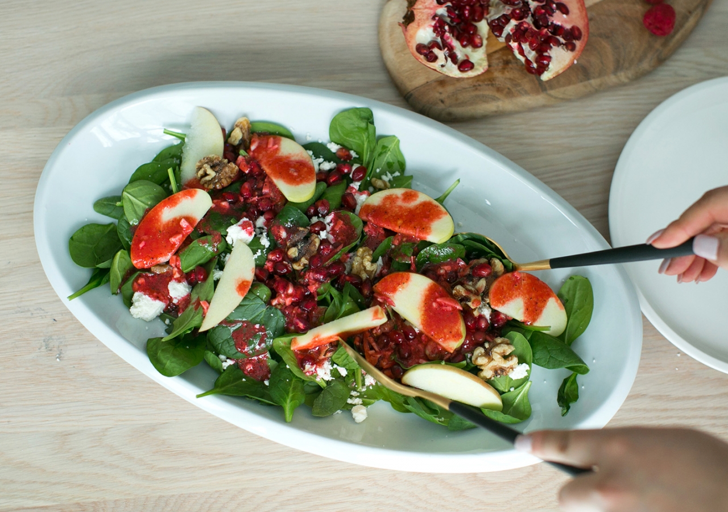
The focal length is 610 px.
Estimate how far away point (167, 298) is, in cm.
46.9
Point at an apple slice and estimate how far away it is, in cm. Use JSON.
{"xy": [454, 385], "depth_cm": 43.9}
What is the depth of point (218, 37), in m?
0.528
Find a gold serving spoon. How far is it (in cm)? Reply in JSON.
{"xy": [450, 405], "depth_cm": 38.0}
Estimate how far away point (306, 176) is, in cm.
47.1
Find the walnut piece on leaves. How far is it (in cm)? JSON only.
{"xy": [494, 358], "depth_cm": 44.5}
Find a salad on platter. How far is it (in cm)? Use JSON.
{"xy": [323, 275], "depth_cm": 45.5}
